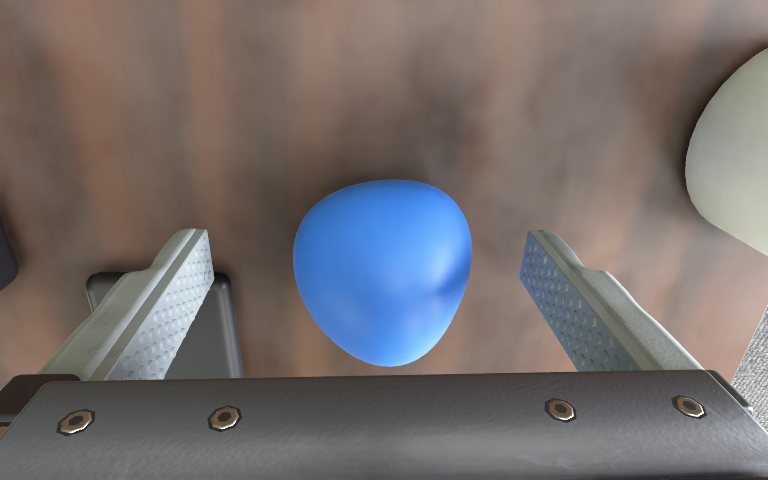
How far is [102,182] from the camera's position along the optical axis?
182mm

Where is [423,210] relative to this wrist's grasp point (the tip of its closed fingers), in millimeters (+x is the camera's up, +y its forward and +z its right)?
(15, -16, 17)

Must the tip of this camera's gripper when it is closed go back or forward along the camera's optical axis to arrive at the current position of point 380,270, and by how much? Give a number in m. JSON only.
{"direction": "back", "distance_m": 0.027}

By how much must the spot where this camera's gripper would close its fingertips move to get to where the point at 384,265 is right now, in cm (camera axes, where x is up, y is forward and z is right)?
(-0.3, -2.7, 0.5)

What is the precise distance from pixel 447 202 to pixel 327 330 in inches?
2.34

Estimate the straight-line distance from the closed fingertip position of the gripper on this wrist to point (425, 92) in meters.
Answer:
0.065

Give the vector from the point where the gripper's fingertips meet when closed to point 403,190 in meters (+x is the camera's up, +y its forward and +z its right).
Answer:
(0.022, -0.011, 0.011)

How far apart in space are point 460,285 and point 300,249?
54 millimetres

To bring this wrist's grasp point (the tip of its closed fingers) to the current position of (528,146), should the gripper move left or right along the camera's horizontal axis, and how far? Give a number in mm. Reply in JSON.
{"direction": "right", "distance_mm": 63}

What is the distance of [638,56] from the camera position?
17.3cm

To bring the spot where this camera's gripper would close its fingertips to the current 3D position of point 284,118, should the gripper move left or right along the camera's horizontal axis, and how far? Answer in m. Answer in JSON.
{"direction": "left", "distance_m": 0.033}

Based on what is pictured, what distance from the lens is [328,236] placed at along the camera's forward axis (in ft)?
0.473

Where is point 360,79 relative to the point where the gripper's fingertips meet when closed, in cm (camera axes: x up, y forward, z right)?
(6.5, 0.7, -0.4)

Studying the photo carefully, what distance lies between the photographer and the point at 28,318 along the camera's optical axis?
0.681ft

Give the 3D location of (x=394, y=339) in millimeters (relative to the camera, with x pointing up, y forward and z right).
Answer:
(-31, 142, 3)

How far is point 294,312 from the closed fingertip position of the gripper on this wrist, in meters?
0.069

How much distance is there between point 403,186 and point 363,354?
0.189ft

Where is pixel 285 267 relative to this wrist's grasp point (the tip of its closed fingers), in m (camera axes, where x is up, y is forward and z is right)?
(-0.007, 0.040, -0.039)

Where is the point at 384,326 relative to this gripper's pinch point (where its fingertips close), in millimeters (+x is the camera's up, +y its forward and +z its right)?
(-21, -24, 5)

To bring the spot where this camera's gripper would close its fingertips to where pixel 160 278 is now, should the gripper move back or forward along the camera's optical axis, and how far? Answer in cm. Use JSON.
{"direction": "back", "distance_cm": 3.8}
